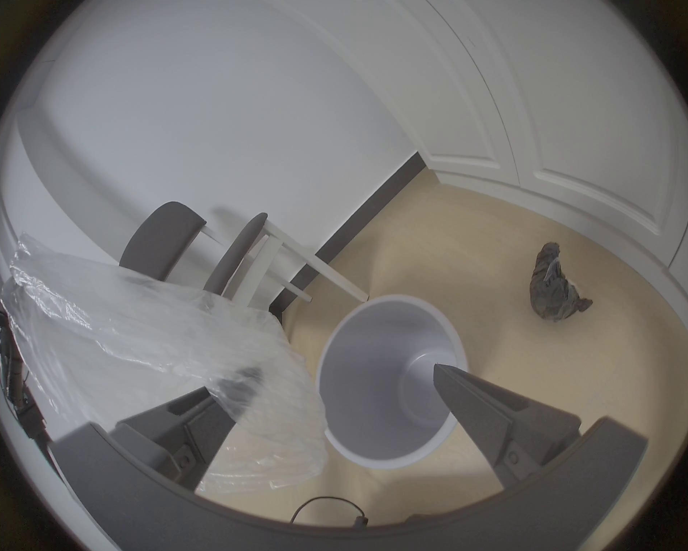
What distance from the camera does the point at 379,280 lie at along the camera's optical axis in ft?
2.16

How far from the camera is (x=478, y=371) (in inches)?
11.89

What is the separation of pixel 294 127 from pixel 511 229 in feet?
2.78

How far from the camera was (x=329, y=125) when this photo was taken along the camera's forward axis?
0.65 m

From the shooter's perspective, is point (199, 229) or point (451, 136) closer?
point (451, 136)

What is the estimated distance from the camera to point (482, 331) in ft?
1.11

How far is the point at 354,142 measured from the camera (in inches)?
28.04

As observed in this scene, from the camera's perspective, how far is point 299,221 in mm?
848

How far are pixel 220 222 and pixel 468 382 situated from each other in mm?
965

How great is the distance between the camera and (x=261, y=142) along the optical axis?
0.62 m

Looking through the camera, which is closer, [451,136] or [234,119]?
[451,136]

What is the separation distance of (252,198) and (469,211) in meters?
0.85

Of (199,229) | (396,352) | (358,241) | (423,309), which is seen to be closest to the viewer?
(423,309)

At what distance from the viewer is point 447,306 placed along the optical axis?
1.417ft

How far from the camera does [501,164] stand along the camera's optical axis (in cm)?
32.8

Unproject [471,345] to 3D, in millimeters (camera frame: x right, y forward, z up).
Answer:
(278, 340, -152)

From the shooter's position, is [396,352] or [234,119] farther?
[234,119]

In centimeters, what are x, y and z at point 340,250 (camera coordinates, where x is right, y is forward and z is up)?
(-1.8, 97.6, 12.9)

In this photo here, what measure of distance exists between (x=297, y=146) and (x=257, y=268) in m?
0.58

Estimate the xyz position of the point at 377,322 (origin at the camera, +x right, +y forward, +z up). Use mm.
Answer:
(57, 314, -82)

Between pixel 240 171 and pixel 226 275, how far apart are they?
0.57 metres

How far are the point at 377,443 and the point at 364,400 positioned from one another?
10.4 centimetres

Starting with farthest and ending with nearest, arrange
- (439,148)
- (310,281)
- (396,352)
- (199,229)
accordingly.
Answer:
(310,281)
(199,229)
(439,148)
(396,352)
